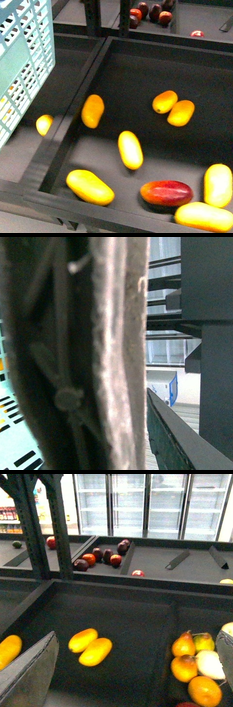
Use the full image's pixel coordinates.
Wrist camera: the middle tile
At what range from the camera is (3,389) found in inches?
11.70

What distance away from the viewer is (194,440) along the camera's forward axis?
0.066 meters

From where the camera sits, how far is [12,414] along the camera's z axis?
0.867 ft

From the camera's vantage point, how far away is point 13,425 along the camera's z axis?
250 mm

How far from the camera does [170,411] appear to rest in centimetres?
8.0
